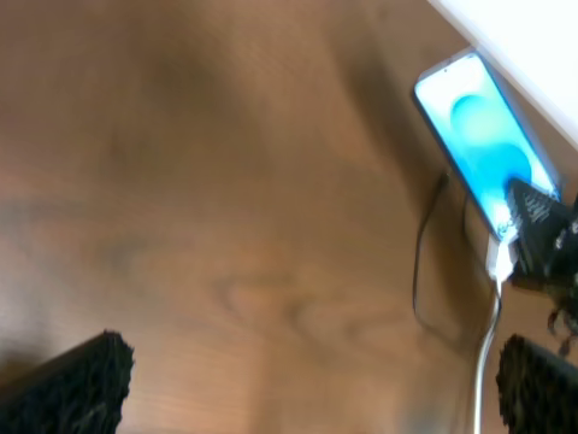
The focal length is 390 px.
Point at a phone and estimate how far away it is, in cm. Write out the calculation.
Pixel: (466, 109)
Opposite edges: (452, 165), (520, 125)
Size in the image = √((520 − 452)² + (165 − 125)²) = 79 px
Physical size ≈ 7.0 cm
Depth = focal length × physical size / size in the image = 390 × 7.0 / 79 = 34.6 cm
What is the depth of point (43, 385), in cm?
6.9
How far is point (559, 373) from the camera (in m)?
0.07
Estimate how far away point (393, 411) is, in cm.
55.1
